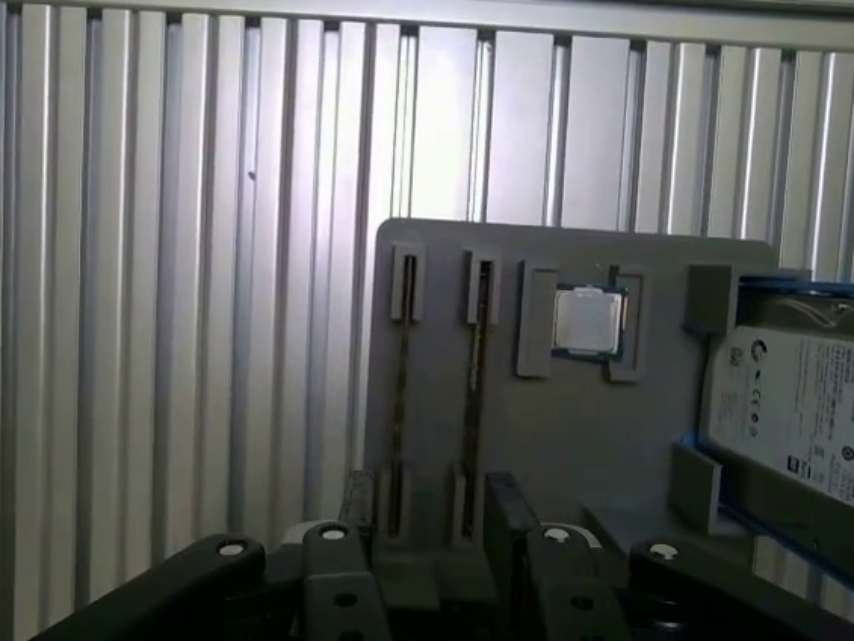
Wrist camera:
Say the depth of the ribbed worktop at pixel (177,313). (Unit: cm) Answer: 30.8 cm
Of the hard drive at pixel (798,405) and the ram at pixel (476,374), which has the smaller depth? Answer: the hard drive
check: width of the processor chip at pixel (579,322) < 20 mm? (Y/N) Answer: N
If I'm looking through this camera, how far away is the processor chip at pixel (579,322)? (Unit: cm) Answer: 29.7 cm
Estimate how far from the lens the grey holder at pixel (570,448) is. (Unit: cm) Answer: 30.8 cm
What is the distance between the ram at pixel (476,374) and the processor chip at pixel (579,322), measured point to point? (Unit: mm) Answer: 57 mm
